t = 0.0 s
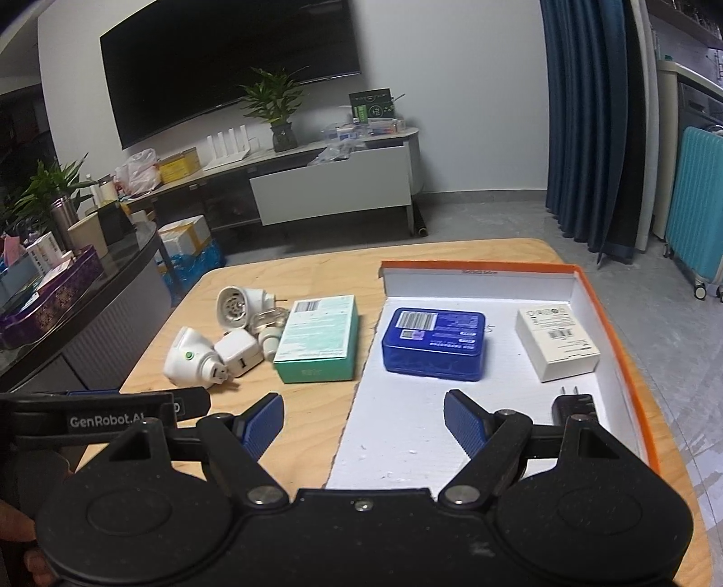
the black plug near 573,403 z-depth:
21.0 cm.
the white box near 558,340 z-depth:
25.9 cm.
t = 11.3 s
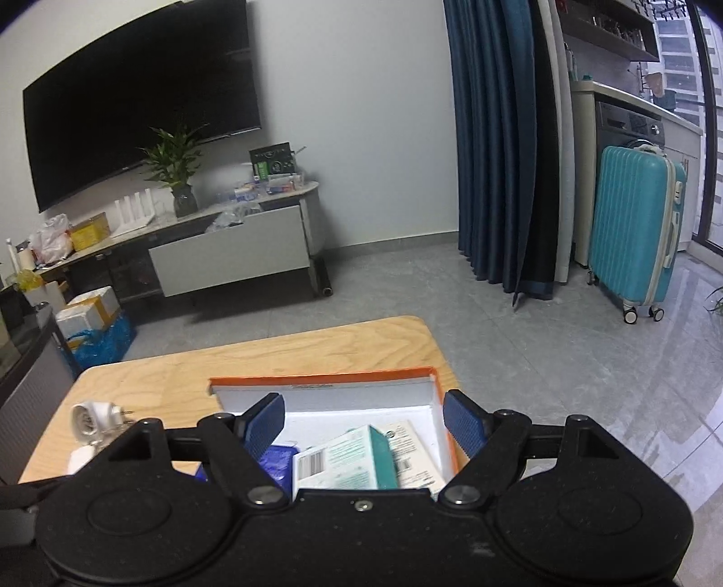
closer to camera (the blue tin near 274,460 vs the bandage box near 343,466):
The bandage box.
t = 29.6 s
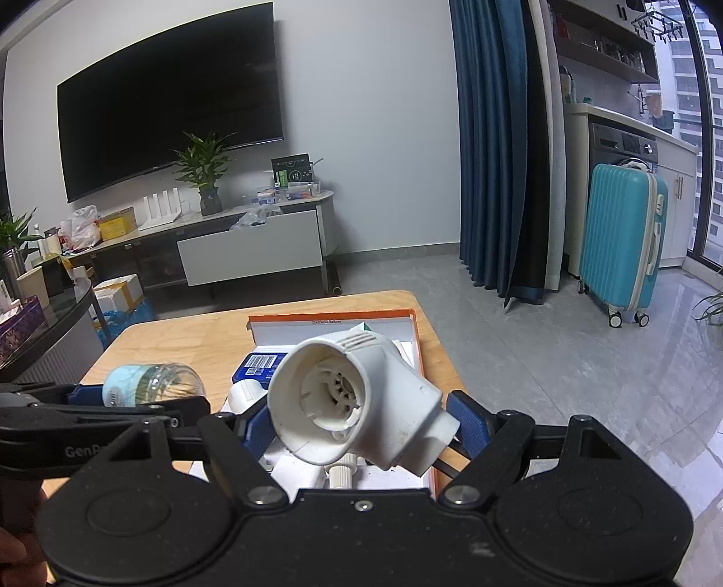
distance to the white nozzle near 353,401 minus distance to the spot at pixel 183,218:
-130.5 cm.
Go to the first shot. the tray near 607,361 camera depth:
22.8 cm.
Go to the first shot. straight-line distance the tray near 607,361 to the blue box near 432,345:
15.5 cm.
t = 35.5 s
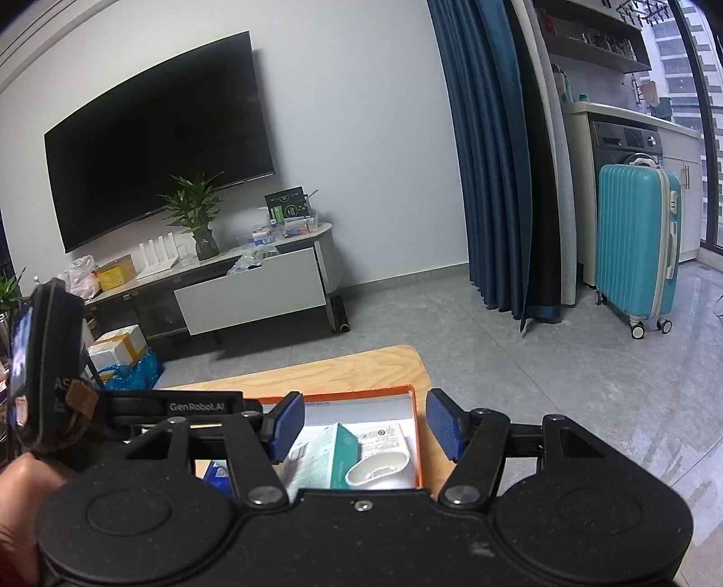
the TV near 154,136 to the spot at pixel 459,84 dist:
145.3 cm.
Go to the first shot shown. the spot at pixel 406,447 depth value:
23.5 cm.
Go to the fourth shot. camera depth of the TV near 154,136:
124.5 cm.
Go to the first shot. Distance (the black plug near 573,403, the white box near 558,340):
6.7 cm.
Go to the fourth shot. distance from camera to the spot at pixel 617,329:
104.2 cm.
